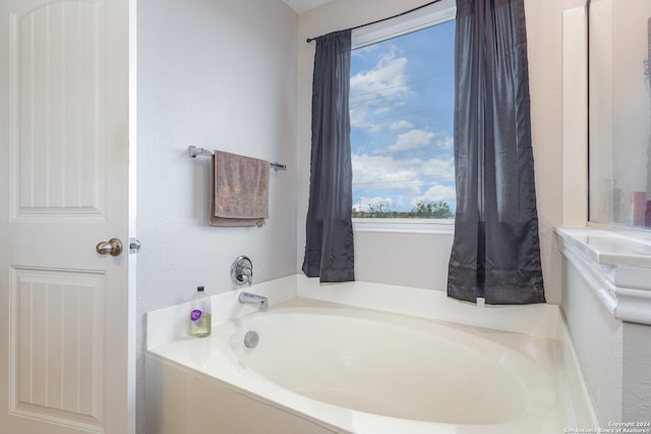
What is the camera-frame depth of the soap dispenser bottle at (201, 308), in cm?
148.8
